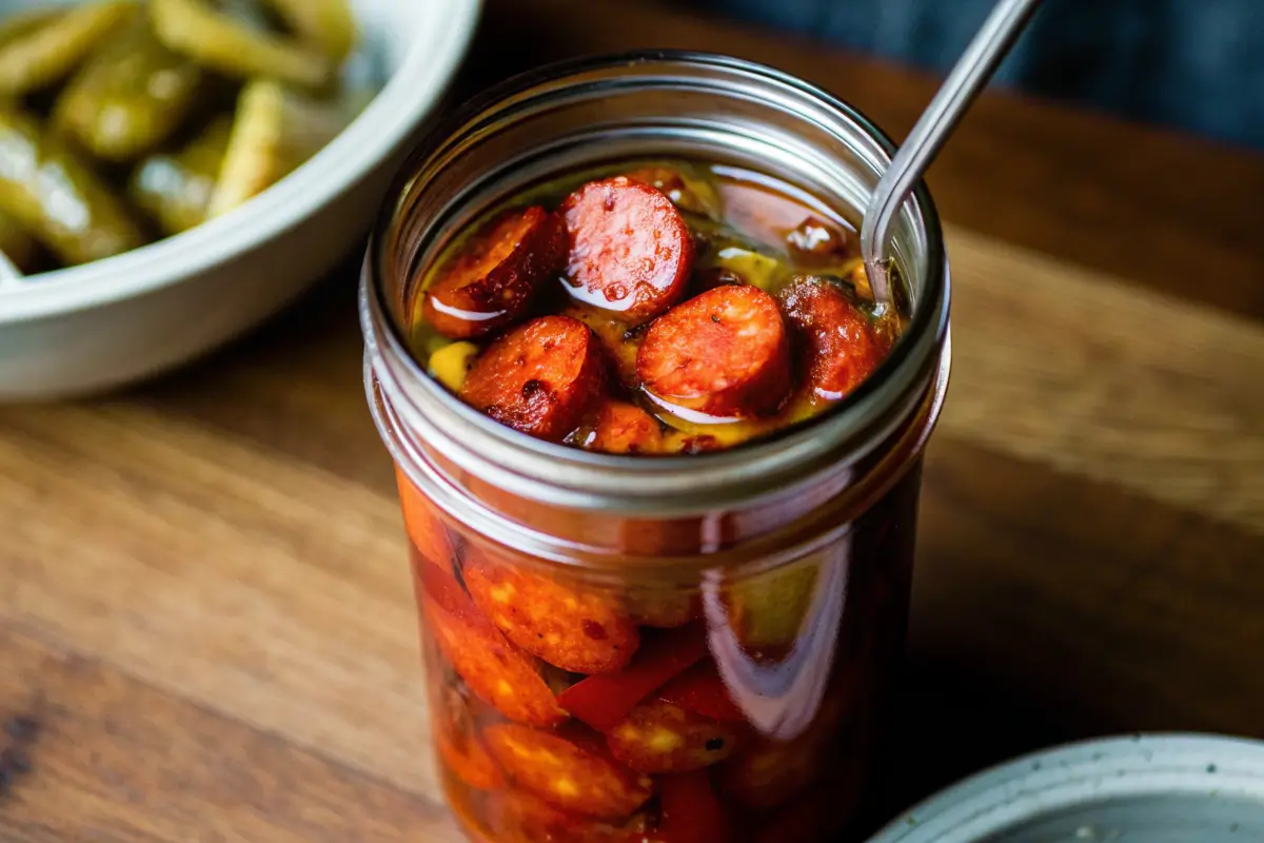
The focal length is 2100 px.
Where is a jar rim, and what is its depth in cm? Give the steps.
Pixel: (624, 469)
Endpoints: (360, 308), (927, 373)
Size in pixels = sqrt((927 - 360)^2 + (373 - 308)^2) = 571 px
Real size ≈ 8.1 cm
Depth = focal length * real size / size in pixels = 2100 * 8.1 / 571 = 29.8 cm
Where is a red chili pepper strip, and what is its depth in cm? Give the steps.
Pixel: (634, 678)
Endpoints: (575, 716), (706, 632)
Size in pixels = sqrt((706 - 575)^2 + (716 - 632)^2) = 156 px
Real size ≈ 2.4 cm
Depth = focal length * real size / size in pixels = 2100 * 2.4 / 156 = 32.3 cm
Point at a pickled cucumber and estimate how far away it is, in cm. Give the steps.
Pixel: (127, 95)
Endpoints: (76, 139), (176, 53)
Size in pixels = sqrt((176 - 76)^2 + (139 - 53)^2) = 132 px
Real size ≈ 3.1 cm
Depth = focal length * real size / size in pixels = 2100 * 3.1 / 132 = 49.3 cm
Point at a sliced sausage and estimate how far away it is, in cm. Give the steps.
Pixel: (551, 615)
Endpoints: (462, 571), (631, 654)
Size in pixels = sqrt((631 - 462)^2 + (654 - 571)^2) = 188 px
Real size ≈ 2.9 cm
Depth = focal length * real size / size in pixels = 2100 * 2.9 / 188 = 32.4 cm
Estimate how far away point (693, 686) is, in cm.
32.7
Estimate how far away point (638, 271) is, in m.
0.34
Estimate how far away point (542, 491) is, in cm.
30.3
